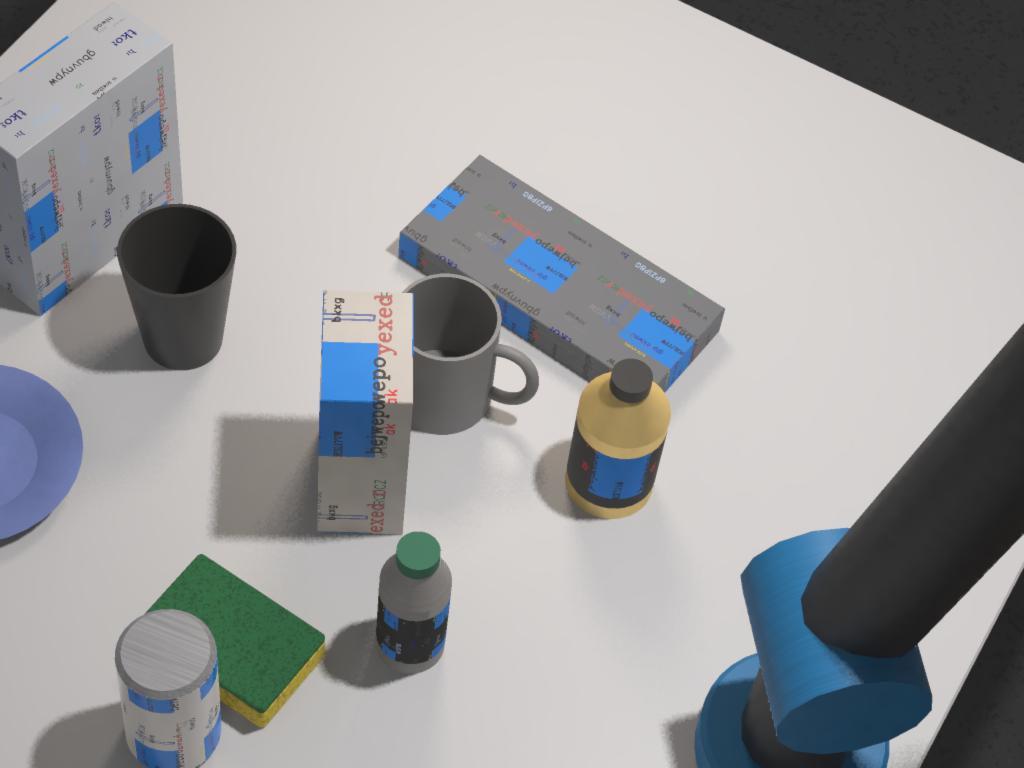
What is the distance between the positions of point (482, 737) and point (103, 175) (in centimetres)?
51.5

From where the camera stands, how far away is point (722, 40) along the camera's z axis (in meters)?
1.97

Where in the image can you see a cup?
[178, 266]

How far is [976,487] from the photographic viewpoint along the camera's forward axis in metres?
1.24

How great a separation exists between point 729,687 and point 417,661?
22.1 cm

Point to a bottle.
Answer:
(413, 605)

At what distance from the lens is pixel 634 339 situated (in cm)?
173.4

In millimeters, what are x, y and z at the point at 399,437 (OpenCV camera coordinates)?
(-78, 37, 1545)

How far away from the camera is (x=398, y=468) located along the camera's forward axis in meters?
1.58

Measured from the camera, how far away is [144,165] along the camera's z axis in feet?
5.67

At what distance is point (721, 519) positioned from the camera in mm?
1685

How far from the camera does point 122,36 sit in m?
1.66

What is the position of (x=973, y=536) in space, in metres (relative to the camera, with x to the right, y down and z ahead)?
(0.264, 0.087, 1.269)

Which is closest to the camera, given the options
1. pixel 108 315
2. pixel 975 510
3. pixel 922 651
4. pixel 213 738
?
pixel 975 510

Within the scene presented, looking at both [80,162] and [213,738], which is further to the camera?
[80,162]

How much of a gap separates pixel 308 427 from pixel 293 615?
0.18 meters

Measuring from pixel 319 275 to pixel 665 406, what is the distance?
0.33 m

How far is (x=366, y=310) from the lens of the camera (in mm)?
1551

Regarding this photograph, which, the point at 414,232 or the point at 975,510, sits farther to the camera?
the point at 414,232
